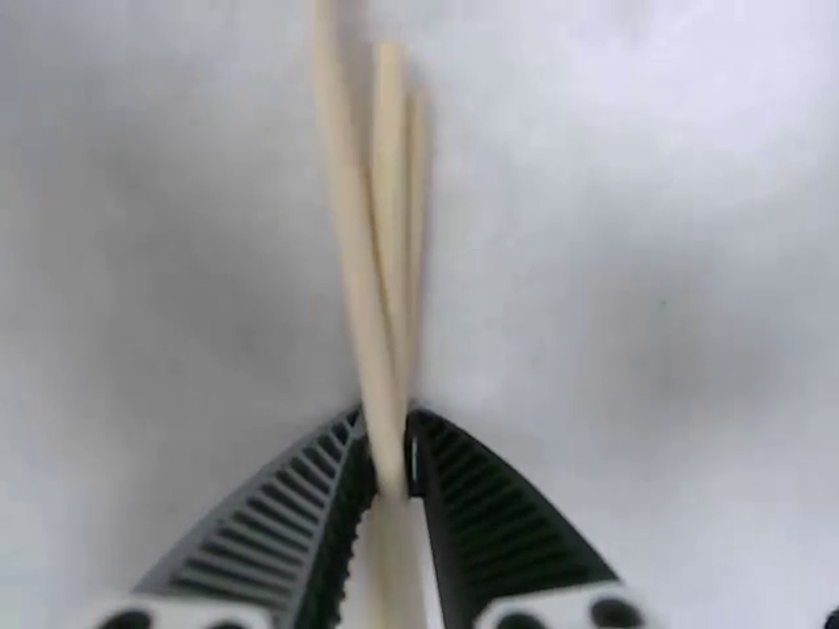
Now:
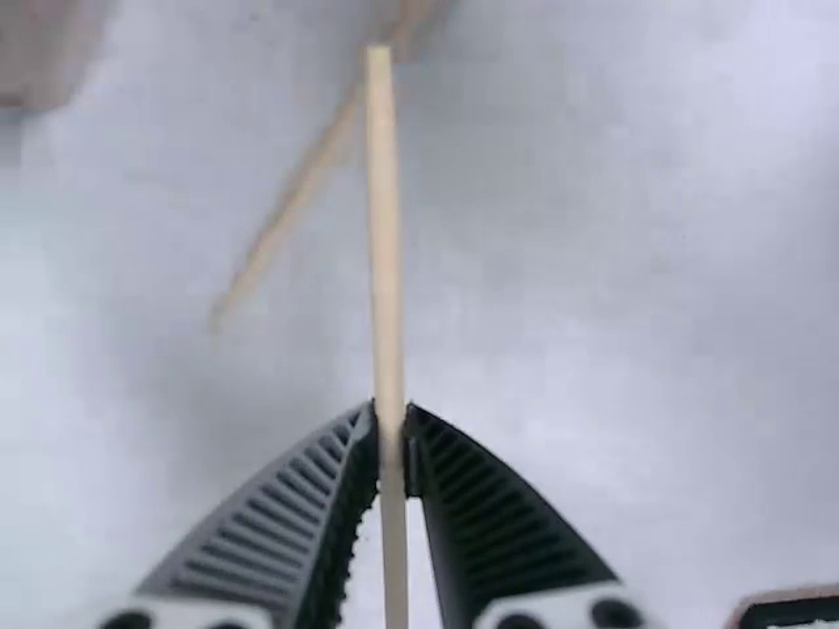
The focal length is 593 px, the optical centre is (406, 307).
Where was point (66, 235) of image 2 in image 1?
out of view
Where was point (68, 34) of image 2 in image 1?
out of view
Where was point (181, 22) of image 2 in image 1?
out of view
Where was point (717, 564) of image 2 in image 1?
[811, 576]
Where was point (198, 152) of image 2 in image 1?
out of view
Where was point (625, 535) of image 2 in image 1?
[705, 595]
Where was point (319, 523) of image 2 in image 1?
on the gripper
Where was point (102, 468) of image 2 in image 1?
out of view
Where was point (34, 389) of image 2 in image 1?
out of view
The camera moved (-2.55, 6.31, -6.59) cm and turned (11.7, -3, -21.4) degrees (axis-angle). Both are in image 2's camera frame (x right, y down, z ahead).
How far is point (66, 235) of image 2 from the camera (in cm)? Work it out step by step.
In image 1: out of view, so can't triangulate
Estimated depth ≈ 18.1 cm
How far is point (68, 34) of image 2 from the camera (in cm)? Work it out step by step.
In image 1: out of view, so can't triangulate
Estimated depth ≈ 15.5 cm
